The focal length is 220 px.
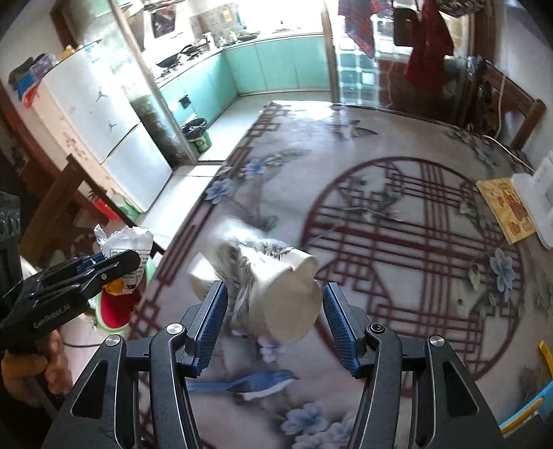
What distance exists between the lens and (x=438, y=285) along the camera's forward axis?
0.787 feet

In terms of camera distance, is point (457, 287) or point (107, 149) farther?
point (107, 149)

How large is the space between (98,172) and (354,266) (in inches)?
70.74

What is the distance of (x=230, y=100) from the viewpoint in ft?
7.921

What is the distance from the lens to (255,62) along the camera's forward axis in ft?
6.777

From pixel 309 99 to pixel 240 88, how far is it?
38.60 inches

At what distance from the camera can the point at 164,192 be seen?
5.607 ft

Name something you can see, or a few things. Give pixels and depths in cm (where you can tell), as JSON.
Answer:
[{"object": "table", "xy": [403, 278], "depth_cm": 26.1}, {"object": "paper cup", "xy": [274, 293]}]

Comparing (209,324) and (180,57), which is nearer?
(209,324)

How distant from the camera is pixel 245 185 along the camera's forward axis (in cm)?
42.2

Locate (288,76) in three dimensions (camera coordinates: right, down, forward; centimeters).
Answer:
(14.8, -172.6, 214.5)

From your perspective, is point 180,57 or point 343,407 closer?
point 343,407

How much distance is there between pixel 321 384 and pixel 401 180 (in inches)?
14.03

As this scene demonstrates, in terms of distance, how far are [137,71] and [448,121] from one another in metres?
1.992

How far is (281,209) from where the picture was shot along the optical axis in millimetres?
371

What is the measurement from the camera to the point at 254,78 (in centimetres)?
226.9

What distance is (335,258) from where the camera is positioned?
0.302m

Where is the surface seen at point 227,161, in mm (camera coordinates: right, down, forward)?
(-111, -145, 481)
